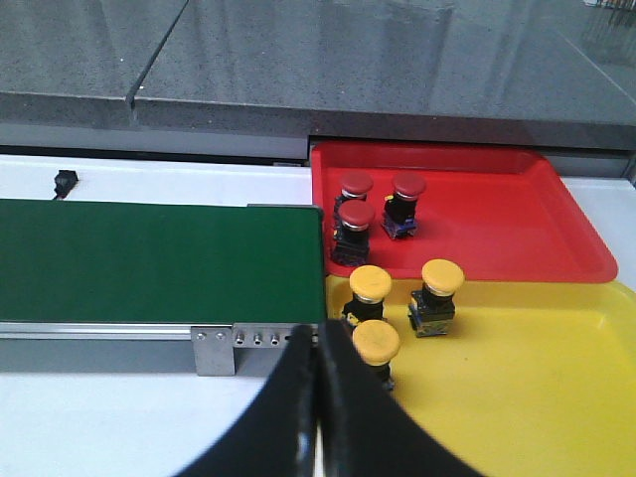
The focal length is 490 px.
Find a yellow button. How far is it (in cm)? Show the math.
Location: (376, 338)
Edge pixels: (367, 321), (387, 362)
Size in the image = √((387 − 367)² + (362 − 321)²) = 46 px
Actual size ≈ 3.5 cm
Depth = focal length × actual size / size in the image = 490 × 3.5 / 46 = 37.3 cm
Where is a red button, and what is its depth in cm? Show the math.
Location: (356, 213)
Edge pixels: (338, 213), (374, 213)
Size in the image = 374 − 338 = 36 px
Actual size ≈ 3.6 cm
Depth = focal length × actual size / size in the image = 490 × 3.6 / 36 = 49.0 cm
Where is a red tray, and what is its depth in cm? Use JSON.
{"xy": [498, 214], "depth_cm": 62.4}
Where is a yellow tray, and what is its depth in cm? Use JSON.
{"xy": [527, 392], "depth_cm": 43.8}
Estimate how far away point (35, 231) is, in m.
0.458
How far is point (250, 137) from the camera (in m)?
0.655
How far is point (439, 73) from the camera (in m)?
0.717
